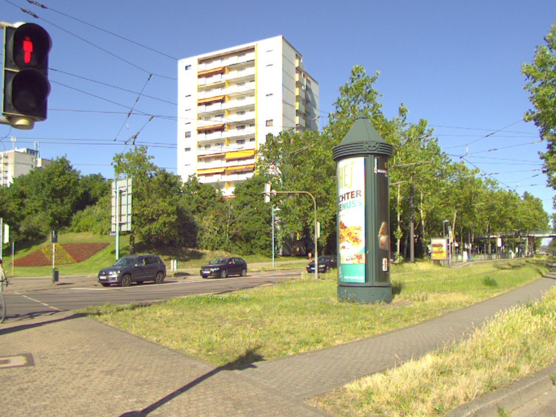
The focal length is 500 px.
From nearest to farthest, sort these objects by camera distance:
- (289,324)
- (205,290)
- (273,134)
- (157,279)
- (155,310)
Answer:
(289,324)
(155,310)
(205,290)
(157,279)
(273,134)

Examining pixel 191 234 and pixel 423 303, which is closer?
pixel 423 303

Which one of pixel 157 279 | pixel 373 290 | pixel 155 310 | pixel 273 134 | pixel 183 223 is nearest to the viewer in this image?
pixel 155 310

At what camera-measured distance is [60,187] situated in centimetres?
6018

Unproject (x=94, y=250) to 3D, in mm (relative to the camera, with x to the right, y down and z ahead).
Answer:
(-20188, 4353, 52468)

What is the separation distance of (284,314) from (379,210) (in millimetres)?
4636

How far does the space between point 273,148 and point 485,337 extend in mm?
66899

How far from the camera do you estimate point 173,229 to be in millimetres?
51683

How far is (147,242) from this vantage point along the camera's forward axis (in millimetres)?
54947

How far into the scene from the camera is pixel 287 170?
72.4 meters

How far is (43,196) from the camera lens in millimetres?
59893

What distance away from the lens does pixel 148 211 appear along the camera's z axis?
4846 cm

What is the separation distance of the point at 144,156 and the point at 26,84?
5175 cm

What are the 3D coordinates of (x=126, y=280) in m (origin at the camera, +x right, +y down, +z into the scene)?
(-8.08, 3.69, 25.54)

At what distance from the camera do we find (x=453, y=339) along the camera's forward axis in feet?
26.1

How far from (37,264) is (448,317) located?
4565 cm

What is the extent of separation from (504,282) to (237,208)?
50.8 metres

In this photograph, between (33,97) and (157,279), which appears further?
(157,279)

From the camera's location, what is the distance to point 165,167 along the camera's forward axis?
71.7 metres

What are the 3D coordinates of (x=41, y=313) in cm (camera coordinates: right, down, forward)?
(-609, 259, 1204)

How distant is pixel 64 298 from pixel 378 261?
34.9 ft

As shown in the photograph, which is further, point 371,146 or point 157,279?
point 157,279

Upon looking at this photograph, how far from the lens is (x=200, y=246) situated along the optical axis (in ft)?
193
